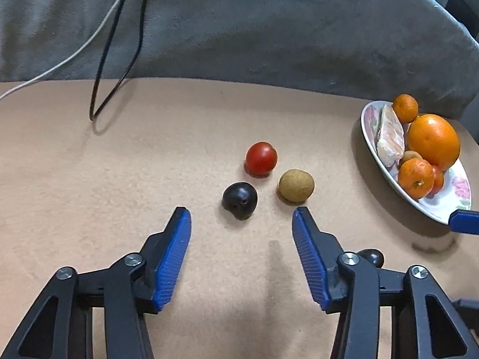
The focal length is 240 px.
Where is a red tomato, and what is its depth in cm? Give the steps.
Location: (261, 160)
Edges: (261, 141), (261, 175)
Size in pixels = 175 - 141 = 34 px
True size: about 2.5 cm
Depth = focal length * true size / size in pixels = 240 * 2.5 / 34 = 17.6 cm
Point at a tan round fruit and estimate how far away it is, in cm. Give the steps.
Location: (296, 187)
Edges: (279, 181), (313, 191)
Size in pixels = sqrt((313 - 279)^2 + (191 - 181)^2) = 35 px
True size: about 2.6 cm
Depth = focal length * true size / size in pixels = 240 * 2.6 / 35 = 17.8 cm
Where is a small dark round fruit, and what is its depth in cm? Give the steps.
Location: (241, 196)
Edges: (226, 187), (254, 210)
Size in pixels = sqrt((254 - 226)^2 + (210 - 187)^2) = 36 px
True size: about 2.3 cm
Depth = focal length * true size / size in pixels = 240 * 2.3 / 36 = 15.3 cm
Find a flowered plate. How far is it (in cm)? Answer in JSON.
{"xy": [439, 207], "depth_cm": 19.6}
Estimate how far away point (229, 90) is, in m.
0.256
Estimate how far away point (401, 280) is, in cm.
6.3
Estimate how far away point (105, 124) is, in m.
0.187
